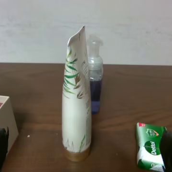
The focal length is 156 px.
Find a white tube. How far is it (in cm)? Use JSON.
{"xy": [76, 95], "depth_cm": 19.9}
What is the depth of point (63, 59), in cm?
60.2
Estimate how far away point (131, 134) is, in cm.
31.9
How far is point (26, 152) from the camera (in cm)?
27.4
